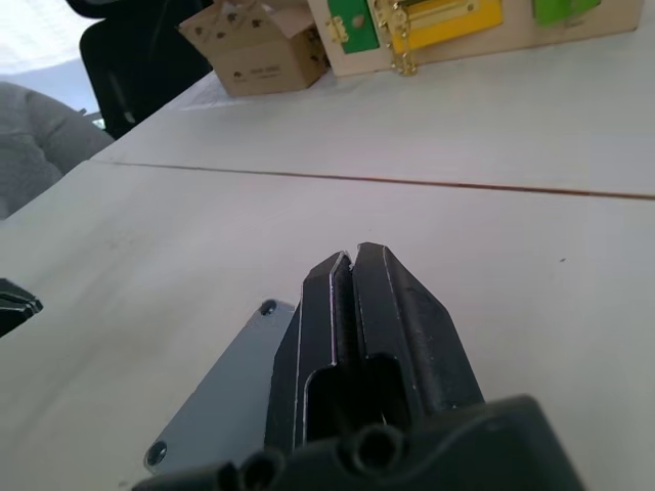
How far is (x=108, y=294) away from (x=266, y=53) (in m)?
0.324

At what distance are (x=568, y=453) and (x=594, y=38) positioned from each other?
0.320 meters

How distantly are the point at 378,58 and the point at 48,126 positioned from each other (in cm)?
75.8

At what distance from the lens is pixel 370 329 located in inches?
2.57

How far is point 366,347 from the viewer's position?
6.3 centimetres

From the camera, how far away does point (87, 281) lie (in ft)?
1.154

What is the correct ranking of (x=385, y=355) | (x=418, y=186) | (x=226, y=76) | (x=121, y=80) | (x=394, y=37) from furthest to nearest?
1. (x=121, y=80)
2. (x=226, y=76)
3. (x=394, y=37)
4. (x=418, y=186)
5. (x=385, y=355)

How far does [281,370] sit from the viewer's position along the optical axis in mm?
67

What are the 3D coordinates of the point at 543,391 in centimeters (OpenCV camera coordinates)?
(7.7, 5.3, 14.2)

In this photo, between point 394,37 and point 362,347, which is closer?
point 362,347

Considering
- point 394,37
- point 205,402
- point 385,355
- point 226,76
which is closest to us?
point 385,355

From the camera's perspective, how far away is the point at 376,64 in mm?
418

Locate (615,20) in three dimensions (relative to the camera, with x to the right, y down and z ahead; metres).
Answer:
(0.212, -0.165, 0.293)

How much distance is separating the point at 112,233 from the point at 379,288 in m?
0.408

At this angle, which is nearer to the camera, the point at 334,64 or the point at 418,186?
the point at 418,186

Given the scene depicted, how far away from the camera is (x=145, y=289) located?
0.305 m

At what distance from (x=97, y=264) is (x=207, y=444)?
310 millimetres

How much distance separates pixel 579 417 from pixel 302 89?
1.448 ft

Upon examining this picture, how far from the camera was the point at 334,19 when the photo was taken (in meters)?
0.415

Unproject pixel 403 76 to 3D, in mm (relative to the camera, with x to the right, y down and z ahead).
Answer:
(75, -167, 397)

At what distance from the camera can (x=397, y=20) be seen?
1.207 ft

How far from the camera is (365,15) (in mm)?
392
